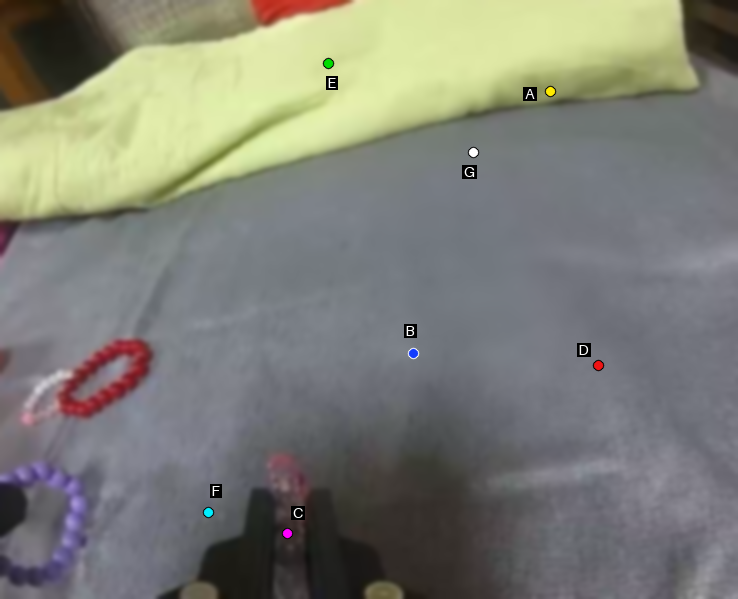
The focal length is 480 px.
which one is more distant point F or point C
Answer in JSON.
{"result": "point F"}

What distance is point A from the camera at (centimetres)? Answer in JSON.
{"result_cm": 34.5}

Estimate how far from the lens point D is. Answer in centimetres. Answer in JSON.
{"result_cm": 17.3}

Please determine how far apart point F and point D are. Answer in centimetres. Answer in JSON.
{"result_cm": 16.7}

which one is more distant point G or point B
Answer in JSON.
{"result": "point G"}

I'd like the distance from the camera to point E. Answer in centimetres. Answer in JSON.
{"result_cm": 39.8}

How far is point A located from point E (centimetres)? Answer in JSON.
{"result_cm": 19.4}

